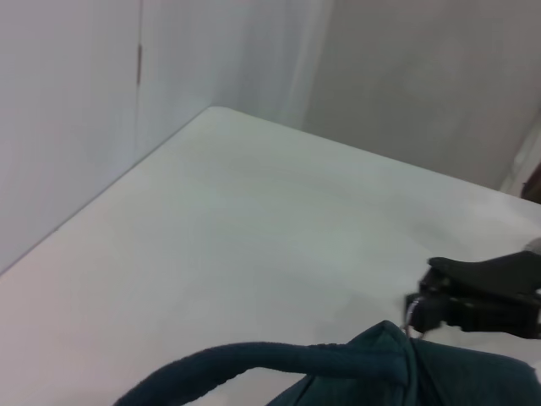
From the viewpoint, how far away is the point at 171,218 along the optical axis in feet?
1.815

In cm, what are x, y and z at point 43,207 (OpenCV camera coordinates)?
(-19.9, 0.2, 46.7)

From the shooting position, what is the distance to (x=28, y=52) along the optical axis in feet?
1.227

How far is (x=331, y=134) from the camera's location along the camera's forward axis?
1.706 metres

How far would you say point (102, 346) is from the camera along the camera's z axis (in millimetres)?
409

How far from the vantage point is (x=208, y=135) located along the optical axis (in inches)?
28.05

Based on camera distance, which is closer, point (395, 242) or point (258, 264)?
point (258, 264)

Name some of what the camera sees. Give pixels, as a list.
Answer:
- bag (397, 364)

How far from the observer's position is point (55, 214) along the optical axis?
49.0 cm

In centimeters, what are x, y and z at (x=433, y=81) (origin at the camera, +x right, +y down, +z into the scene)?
(50.1, -37.0, 154.8)

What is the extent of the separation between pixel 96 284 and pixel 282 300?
16.9 centimetres

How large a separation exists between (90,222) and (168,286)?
0.372ft

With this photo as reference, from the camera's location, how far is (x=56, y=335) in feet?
1.341

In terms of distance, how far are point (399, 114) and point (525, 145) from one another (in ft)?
1.355

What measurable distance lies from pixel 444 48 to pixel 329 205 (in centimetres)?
106.0

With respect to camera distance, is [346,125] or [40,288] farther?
[346,125]

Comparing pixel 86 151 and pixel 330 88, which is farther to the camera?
pixel 330 88

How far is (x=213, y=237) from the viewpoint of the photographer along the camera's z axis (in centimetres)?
54.3
